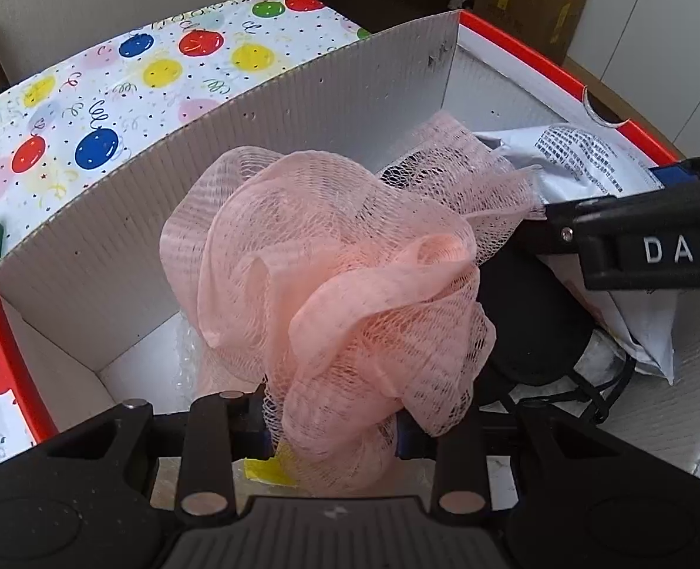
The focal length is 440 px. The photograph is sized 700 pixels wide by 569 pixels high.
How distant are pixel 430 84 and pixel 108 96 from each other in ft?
0.865

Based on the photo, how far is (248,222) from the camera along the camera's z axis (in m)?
0.099

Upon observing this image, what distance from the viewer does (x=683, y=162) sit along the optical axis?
0.495 ft

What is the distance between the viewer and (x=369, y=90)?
0.209 m

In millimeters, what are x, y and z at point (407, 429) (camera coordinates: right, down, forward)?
(12, 30, 88)

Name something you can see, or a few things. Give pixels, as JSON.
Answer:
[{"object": "pink mesh bath puff", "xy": [339, 289]}]

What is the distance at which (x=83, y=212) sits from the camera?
0.136 metres

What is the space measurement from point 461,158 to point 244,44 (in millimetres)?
318

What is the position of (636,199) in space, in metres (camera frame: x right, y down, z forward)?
(0.070, -0.020, 0.089)

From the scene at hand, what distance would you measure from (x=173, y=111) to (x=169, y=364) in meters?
0.201

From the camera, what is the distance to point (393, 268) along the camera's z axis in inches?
3.48

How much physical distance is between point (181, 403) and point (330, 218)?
0.149 m

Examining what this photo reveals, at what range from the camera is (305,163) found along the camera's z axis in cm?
10.5

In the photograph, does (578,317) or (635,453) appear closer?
(635,453)

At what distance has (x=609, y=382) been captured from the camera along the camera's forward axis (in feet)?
0.521

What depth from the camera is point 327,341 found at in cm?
8.7

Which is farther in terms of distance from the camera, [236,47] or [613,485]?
[236,47]

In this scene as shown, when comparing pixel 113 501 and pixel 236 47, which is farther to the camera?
pixel 236 47
